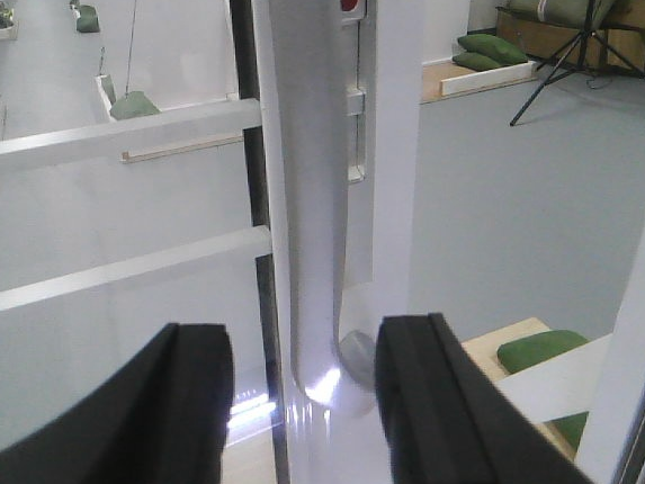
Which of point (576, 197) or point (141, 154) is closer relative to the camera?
point (141, 154)

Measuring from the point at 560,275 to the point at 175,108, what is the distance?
169.9 centimetres

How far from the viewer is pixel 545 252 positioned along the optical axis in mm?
1843

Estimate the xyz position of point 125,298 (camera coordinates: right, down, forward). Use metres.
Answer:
(-0.112, 0.032, 0.315)

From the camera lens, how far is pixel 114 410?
84 millimetres

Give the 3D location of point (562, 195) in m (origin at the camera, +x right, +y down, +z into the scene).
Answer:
(0.909, -0.179, 2.150)

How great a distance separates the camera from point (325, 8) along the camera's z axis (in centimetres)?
19.4

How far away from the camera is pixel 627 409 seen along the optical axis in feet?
1.981

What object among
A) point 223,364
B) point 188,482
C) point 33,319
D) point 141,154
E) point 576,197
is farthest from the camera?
point 576,197

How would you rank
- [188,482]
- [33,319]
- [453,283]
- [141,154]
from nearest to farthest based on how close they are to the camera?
[188,482], [141,154], [33,319], [453,283]

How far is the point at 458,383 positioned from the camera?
92 millimetres

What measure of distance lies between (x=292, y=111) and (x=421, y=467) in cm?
14.0

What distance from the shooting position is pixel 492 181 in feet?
7.400

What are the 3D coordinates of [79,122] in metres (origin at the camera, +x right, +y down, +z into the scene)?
(-0.114, -0.056, 0.256)

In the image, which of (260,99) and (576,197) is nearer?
(260,99)

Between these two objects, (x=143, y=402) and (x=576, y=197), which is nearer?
(x=143, y=402)

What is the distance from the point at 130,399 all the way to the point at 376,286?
0.835ft

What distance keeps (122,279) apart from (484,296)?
1478 mm

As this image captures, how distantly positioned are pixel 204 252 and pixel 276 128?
0.074 meters

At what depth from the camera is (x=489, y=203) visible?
2.116 m

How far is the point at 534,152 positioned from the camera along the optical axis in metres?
2.461

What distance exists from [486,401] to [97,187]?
8.72 inches

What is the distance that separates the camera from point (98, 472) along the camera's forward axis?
0.070 metres
